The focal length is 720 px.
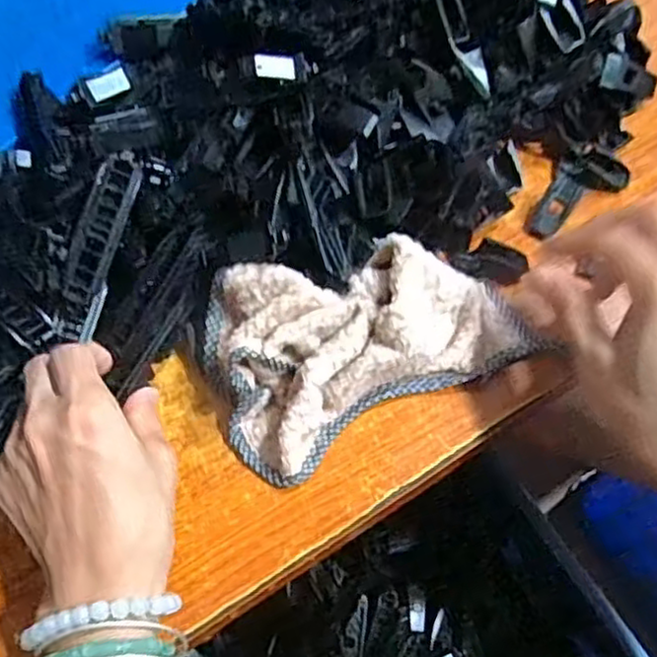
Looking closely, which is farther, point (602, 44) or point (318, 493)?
point (602, 44)

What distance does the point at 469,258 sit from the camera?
1.331ft

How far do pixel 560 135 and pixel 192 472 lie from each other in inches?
11.24

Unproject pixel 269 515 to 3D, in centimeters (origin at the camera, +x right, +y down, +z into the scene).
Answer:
(-2.9, 9.3, 34.5)

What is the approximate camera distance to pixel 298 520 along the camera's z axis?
0.343m

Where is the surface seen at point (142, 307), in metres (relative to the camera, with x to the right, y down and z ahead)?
(-0.093, -0.009, 0.364)

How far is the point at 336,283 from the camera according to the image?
36.3 cm

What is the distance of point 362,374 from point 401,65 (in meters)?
0.188

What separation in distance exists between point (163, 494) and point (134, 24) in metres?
0.262

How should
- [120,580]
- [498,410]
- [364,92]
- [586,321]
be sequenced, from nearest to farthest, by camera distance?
[120,580] < [586,321] < [498,410] < [364,92]

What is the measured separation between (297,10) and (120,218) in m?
0.146

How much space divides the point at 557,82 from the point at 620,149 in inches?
2.15

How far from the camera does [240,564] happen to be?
334 mm

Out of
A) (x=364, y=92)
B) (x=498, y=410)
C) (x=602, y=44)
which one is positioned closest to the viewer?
(x=498, y=410)

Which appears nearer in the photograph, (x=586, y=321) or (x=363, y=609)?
(x=586, y=321)

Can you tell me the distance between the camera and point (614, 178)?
0.428 m

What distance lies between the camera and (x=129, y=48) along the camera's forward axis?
1.340 feet

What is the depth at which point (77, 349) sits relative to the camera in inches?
12.54

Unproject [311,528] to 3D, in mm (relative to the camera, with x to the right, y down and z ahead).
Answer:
(-8, 98, 340)

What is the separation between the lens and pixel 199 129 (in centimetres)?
38.6

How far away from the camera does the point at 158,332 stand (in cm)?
36.9

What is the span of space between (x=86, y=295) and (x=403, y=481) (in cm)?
18.4

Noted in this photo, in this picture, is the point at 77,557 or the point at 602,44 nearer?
the point at 77,557
